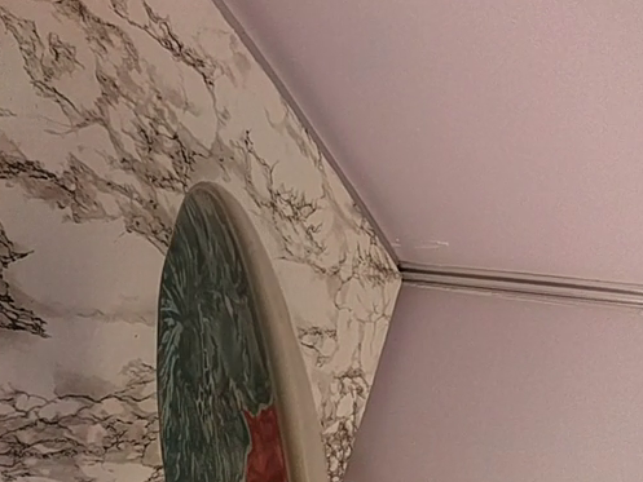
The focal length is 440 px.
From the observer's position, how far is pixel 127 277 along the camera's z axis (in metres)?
0.309

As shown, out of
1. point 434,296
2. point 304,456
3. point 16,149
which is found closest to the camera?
point 304,456

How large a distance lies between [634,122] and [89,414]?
552 millimetres

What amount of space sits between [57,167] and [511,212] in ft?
1.766

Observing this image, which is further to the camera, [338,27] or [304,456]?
[338,27]

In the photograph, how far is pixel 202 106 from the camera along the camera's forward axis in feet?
1.199

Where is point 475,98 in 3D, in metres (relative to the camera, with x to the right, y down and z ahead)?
(0.158, -0.148, 0.417)

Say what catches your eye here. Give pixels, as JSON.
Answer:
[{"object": "red patterned plate", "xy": [208, 396]}]

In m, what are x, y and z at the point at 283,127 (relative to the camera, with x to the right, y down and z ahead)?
(-0.041, -0.125, 0.470)

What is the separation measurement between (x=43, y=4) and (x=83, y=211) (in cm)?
15.2

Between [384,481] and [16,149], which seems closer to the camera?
[16,149]

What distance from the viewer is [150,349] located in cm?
32.9

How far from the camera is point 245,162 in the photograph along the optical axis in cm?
41.9

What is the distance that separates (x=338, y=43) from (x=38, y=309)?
35.8cm

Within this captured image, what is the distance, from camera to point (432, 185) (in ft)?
1.888

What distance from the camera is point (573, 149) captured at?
0.421 meters

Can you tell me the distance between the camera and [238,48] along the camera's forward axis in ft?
1.309

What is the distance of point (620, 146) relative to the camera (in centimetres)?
38.6
